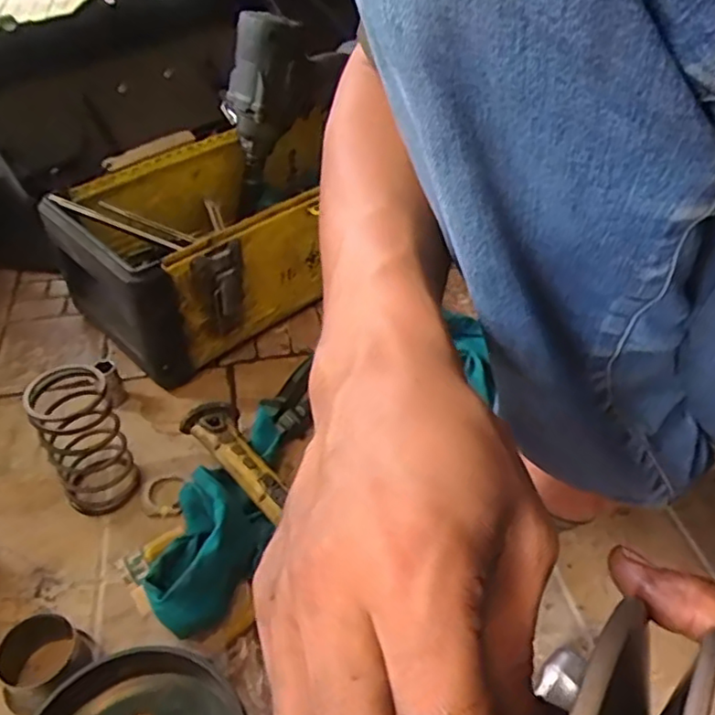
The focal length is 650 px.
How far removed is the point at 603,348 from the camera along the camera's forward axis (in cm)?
30.9

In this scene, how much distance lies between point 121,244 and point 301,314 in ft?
0.593

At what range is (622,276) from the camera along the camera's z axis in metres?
0.239

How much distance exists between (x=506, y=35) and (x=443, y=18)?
1.7cm

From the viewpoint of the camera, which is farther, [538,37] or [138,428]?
[138,428]

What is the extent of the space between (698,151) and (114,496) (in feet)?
1.416

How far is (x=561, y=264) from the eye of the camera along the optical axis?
0.259 meters

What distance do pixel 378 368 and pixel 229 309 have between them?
1.150ft

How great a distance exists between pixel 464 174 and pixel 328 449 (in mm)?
99

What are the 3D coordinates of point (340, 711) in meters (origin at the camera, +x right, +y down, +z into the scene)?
(-0.004, 0.087, 0.159)

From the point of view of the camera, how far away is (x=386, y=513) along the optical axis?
164 mm

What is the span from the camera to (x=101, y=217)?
22.60 inches

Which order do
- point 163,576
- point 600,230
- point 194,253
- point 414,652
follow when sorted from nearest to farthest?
point 414,652
point 600,230
point 163,576
point 194,253

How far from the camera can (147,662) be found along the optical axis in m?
0.369

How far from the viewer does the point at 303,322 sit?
632mm

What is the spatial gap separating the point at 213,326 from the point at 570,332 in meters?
0.343

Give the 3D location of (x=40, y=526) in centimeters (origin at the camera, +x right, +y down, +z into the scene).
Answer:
(-22.7, 12.1, 46.4)

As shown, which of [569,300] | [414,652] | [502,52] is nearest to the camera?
[414,652]

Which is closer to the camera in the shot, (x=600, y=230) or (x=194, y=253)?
(x=600, y=230)

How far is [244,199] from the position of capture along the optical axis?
0.693m

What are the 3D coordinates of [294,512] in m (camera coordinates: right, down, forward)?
(-0.019, 0.048, 0.199)

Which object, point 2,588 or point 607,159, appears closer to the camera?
point 607,159

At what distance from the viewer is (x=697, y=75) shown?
0.163 m
